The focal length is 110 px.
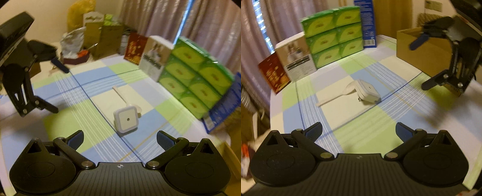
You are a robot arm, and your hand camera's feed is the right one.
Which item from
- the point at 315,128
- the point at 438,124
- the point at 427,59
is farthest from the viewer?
the point at 427,59

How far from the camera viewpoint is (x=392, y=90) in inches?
13.76

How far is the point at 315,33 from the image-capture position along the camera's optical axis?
0.378 metres

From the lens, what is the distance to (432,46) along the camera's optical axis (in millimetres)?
290

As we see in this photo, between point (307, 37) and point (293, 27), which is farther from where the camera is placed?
point (293, 27)

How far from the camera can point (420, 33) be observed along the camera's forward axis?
1.514 ft

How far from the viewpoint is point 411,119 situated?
10.61 inches

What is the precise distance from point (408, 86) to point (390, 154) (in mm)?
331

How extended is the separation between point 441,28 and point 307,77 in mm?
502

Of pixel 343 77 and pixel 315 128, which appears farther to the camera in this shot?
pixel 343 77

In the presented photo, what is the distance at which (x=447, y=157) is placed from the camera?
0.045 m

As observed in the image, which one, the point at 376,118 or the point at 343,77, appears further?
the point at 343,77

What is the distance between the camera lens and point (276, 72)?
36.5 cm

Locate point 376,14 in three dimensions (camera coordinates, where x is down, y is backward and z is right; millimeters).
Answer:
(-551, -610, 118)

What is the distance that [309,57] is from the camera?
1.389 ft

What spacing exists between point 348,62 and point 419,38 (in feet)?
1.163

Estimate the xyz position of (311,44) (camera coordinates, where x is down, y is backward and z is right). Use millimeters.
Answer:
(-214, -398, -196)

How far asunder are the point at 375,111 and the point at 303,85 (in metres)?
0.312

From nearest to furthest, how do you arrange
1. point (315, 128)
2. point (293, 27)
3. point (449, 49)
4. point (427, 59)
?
point (315, 128) < point (427, 59) < point (449, 49) < point (293, 27)

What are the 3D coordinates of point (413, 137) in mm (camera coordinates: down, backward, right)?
(33, -78, 43)

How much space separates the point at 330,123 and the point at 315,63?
30.3 cm

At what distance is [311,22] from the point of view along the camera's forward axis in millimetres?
334
